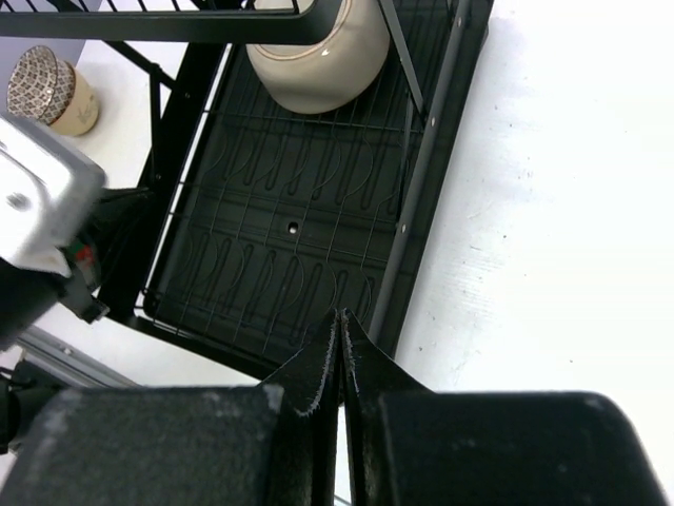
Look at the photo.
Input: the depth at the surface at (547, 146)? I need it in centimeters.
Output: Close to 39.6 cm.
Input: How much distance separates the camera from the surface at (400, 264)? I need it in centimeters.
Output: Somewhere near 36.4 cm.
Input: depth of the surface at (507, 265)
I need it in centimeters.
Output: It's roughly 38.9 cm from the lens.
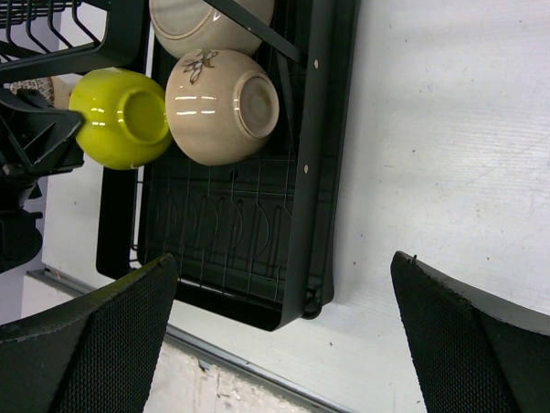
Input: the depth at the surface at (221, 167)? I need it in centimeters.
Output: Close to 46.8 cm.
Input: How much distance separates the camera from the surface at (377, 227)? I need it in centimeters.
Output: Somewhere near 38.0 cm.
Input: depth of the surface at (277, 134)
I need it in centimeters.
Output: It's roughly 41.3 cm from the lens.
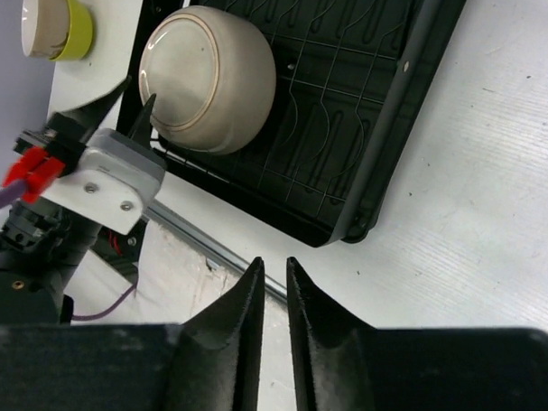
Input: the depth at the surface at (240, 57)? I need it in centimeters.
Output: Close to 31.1 cm.
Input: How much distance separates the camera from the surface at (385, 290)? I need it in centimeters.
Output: Somewhere near 36.4 cm.
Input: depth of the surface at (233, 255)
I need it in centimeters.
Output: It's roughly 46.9 cm from the lens.
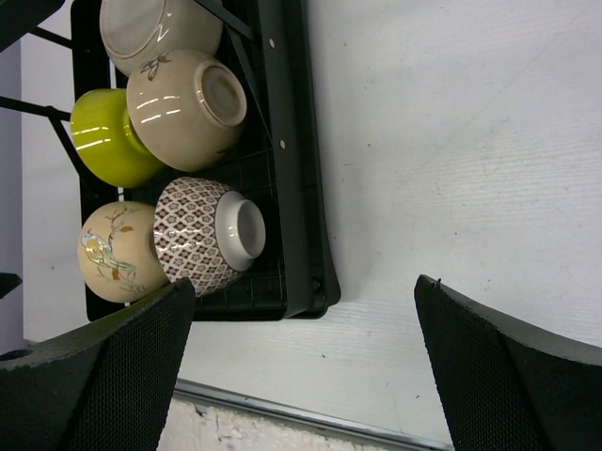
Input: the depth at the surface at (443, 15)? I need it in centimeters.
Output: Close to 34.4 cm.
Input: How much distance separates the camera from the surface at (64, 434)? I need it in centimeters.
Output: Somewhere near 7.1 cm.
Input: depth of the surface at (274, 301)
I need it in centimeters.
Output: It's roughly 38.4 cm from the lens.
